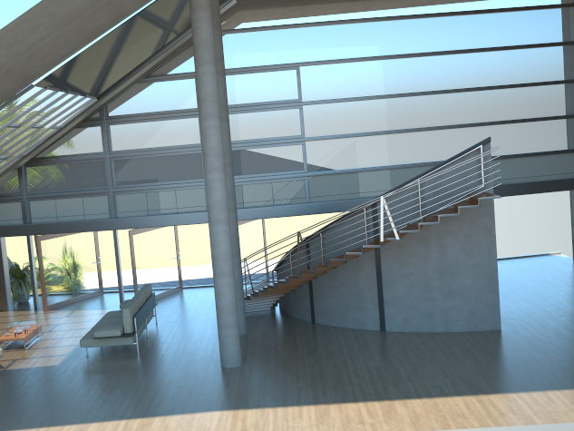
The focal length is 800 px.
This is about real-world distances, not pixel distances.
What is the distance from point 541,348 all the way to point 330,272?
438cm

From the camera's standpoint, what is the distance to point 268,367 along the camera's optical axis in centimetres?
1409

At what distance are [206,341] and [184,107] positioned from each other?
6584 millimetres

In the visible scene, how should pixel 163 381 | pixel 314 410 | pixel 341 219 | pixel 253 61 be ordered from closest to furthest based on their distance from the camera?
pixel 314 410 → pixel 163 381 → pixel 341 219 → pixel 253 61

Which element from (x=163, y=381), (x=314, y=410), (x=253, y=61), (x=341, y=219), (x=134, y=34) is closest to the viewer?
(x=314, y=410)

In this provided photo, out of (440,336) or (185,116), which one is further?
(185,116)

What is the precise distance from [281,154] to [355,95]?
237cm

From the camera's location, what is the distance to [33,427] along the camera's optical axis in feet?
38.4

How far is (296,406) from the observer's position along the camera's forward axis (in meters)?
11.9

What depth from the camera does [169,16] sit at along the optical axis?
1527 centimetres

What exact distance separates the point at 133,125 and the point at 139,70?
2224 mm

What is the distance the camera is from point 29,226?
67.0 feet

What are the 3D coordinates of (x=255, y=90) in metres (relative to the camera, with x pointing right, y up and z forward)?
(-0.80, 3.12, 20.04)

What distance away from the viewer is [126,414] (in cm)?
1207

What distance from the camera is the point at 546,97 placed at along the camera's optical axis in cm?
2119

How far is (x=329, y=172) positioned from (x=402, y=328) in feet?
18.6

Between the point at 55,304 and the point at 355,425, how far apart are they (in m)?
12.0

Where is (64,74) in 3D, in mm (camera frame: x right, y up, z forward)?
(-4043, 2562, 14380)

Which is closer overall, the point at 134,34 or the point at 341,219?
the point at 134,34

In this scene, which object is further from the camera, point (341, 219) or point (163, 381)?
point (341, 219)

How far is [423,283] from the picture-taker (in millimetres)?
15609

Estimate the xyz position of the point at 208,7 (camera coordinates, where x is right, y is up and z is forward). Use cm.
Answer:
(-135, 355, 1365)

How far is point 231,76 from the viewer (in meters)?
20.0
